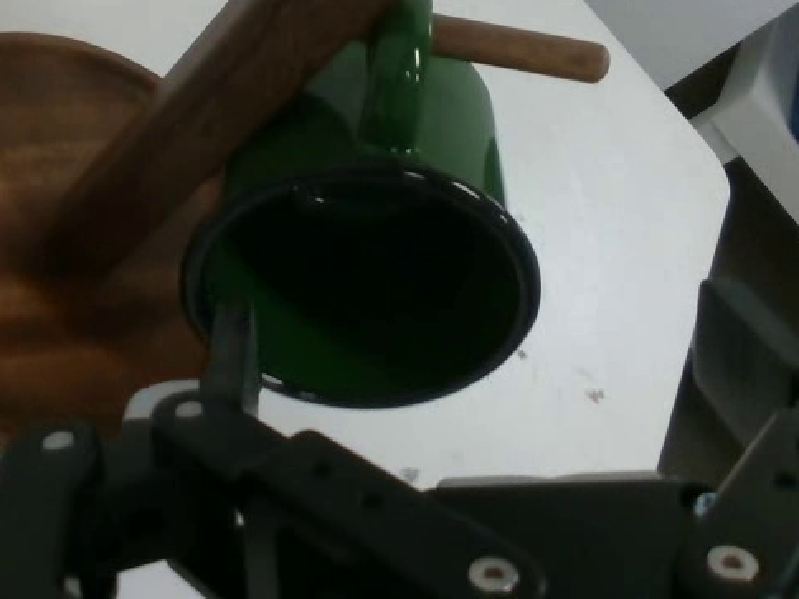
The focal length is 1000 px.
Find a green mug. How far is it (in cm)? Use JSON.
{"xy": [370, 248], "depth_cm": 31.7}
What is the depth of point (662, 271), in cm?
57.7
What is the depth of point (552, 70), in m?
0.242
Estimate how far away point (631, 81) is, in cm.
68.1
